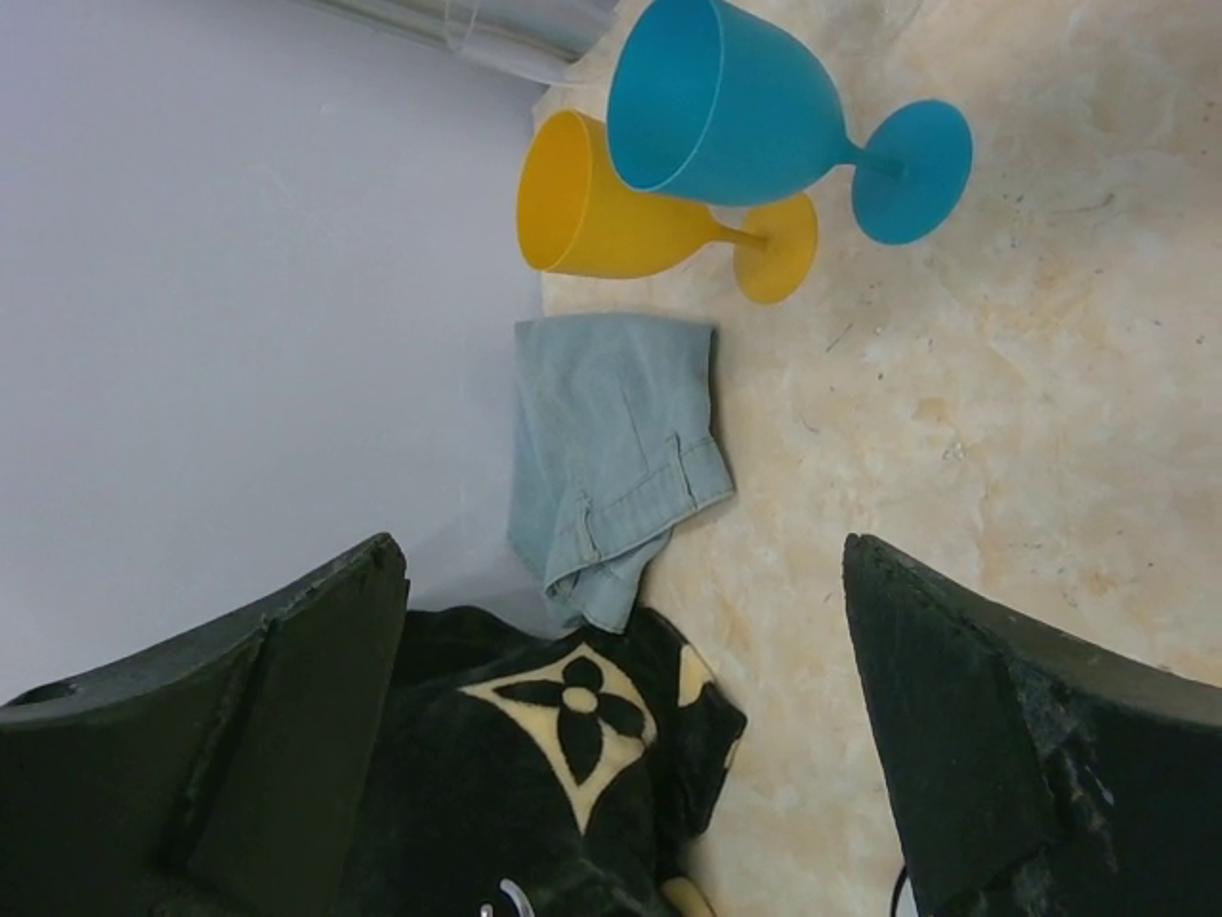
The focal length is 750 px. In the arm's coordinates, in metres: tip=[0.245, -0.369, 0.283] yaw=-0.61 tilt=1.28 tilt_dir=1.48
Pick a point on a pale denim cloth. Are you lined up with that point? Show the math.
Pale denim cloth: pixel (617, 457)
Spot straight below the gripper: right of the picture
Offset right in the picture ≈ -0.382 m
Offset up in the picture ≈ 0.070 m
Picture right, in the arm's axes = (cos(yaw), sin(yaw)) = (cos(-0.61), sin(-0.61)) = (0.820, -0.573)
Picture up, in the arm's axes = (-sin(yaw), cos(yaw)) = (0.573, 0.820)
Move = offset right × picture right + offset up × picture up = -0.382 × (0.820, -0.573) + 0.070 × (0.573, 0.820) = (-0.273, 0.276) m
New position = tip + move = (0.245, -0.369) + (-0.273, 0.276) = (-0.028, -0.093) m
Length of the move = √((-0.273)² + 0.276²) = 0.388 m
Lined up (within 0.02 m)? 0.388 ≥ 0.02, so no
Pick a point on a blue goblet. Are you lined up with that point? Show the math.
Blue goblet: pixel (722, 109)
Spot straight below the gripper: right of the picture
Offset right in the picture ≈ -0.083 m
Offset up in the picture ≈ 0.166 m
Picture right, in the arm's axes = (cos(yaw), sin(yaw)) = (cos(-0.61), sin(-0.61)) = (0.820, -0.573)
Picture up, in the arm's axes = (-sin(yaw), cos(yaw)) = (0.573, 0.820)
Move = offset right × picture right + offset up × picture up = -0.083 × (0.820, -0.573) + 0.166 × (0.573, 0.820) = (0.027, 0.184) m
New position = tip + move = (0.245, -0.369) + (0.027, 0.184) = (0.272, -0.185) m
Length of the move = √(0.027² + 0.184²) = 0.186 m
Lined up (within 0.02 m)? 0.186 ≥ 0.02, so no
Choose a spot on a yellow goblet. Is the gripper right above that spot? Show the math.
Yellow goblet: pixel (583, 224)
Spot straight below the gripper: right of the picture
Offset right in the picture ≈ -0.187 m
Offset up in the picture ≈ 0.159 m
Picture right, in the arm's axes = (cos(yaw), sin(yaw)) = (cos(-0.61), sin(-0.61)) = (0.820, -0.573)
Picture up, in the arm's axes = (-sin(yaw), cos(yaw)) = (0.573, 0.820)
Move = offset right × picture right + offset up × picture up = -0.187 × (0.820, -0.573) + 0.159 × (0.573, 0.820) = (-0.062, 0.238) m
New position = tip + move = (0.245, -0.369) + (-0.062, 0.238) = (0.183, -0.131) m
Length of the move = √((-0.062)² + 0.238²) = 0.246 m
Lined up (within 0.02 m)? 0.246 ≥ 0.02, so no
